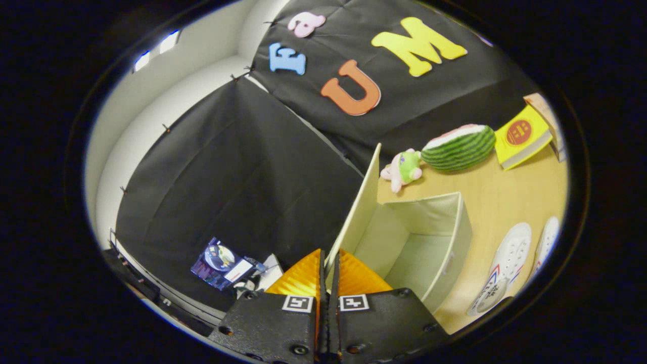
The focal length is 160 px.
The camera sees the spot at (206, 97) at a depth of 28.7 inches.
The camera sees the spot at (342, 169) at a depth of 41.1 inches.
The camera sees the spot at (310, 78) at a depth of 27.6 inches.
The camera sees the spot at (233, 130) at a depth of 32.8 inches.
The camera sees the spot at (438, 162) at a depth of 18.4 inches.
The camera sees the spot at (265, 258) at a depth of 36.0 inches.
